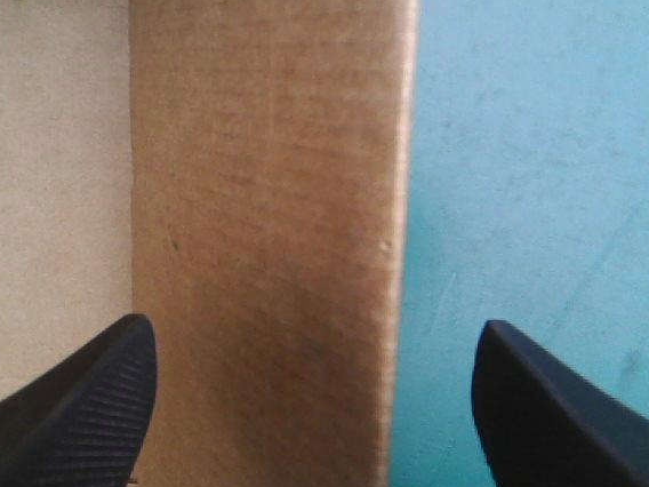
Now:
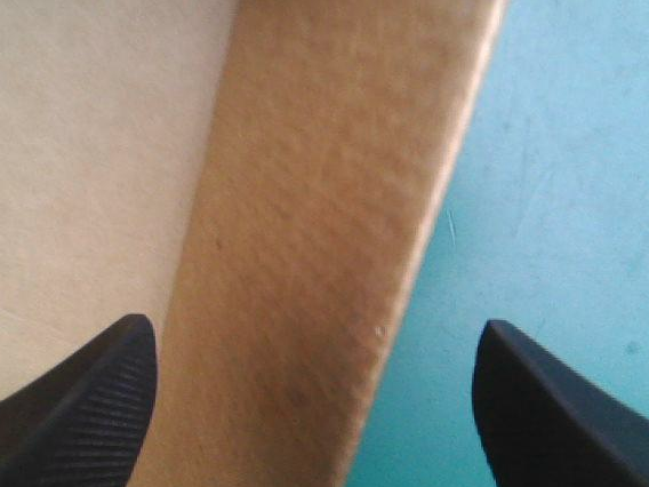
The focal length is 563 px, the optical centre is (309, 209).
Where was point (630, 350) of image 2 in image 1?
hidden
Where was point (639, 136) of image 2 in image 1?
[533, 236]
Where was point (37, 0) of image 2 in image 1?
out of view
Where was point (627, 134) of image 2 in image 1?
[523, 234]
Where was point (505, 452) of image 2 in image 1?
on the gripper
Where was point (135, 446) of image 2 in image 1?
on the gripper
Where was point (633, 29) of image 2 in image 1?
[518, 140]
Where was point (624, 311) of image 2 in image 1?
hidden
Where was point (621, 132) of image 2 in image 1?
[516, 232]
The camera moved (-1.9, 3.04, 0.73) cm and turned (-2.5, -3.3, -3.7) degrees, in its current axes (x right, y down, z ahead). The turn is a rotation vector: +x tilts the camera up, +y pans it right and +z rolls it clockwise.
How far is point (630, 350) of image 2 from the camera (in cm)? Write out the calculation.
In image 1: hidden, so can't triangulate
Depth ≈ 20.2 cm
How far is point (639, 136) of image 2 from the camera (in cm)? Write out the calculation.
In image 1: (533, 236)
Lens distortion: small
With the camera's turn undone = (533, 236) rotated by (2.5, 3.3, 3.7) degrees = (570, 228)
Parallax in y = 228 - 136 = 92 px
Pixels from centre = 228 - 209 = 19 px
Depth = (focal length × move down - pixels from centre × move ahead) / parallax = (563 × 3.04 - 19 × 0.73) / 92 = (1711.52 - 13.87) / 92 = 1697.65 / 92 = 18.5 cm
